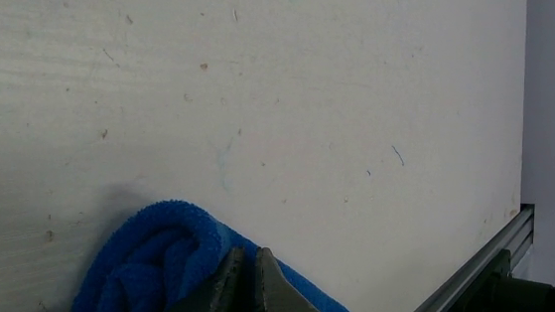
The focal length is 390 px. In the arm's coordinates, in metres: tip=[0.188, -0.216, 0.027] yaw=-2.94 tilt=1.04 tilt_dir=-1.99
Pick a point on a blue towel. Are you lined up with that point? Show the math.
Blue towel: pixel (171, 245)
Going straight down, the gripper lands at: (214, 245)
Error right in the image ≈ -0.031 m
Error up in the image ≈ 0.007 m
Image right, in the arm's axes = (cos(yaw), sin(yaw)) = (cos(-2.94), sin(-2.94)) = (-0.980, -0.200)
Image up, in the arm's axes = (-sin(yaw), cos(yaw)) = (0.200, -0.980)
Move = error right × image right + error up × image up = -0.031 × (-0.980, -0.200) + 0.007 × (0.200, -0.980) = (0.032, -0.001) m
Target = tip + move = (0.188, -0.216) + (0.032, -0.001) = (0.220, -0.217) m
Distance to move = √(0.032² + (-0.001)²) = 0.032 m
Lined up (within 0.02 m)? 0.032 ≥ 0.02, so no
